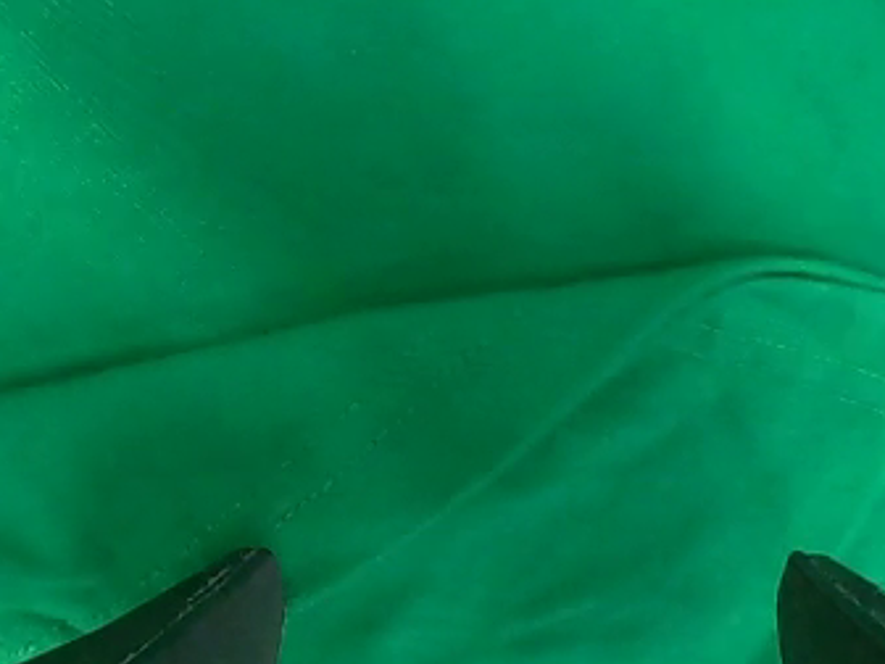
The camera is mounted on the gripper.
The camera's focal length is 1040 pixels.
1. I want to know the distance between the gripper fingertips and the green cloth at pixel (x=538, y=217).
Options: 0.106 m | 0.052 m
0.052 m
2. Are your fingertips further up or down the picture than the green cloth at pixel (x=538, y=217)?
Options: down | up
down
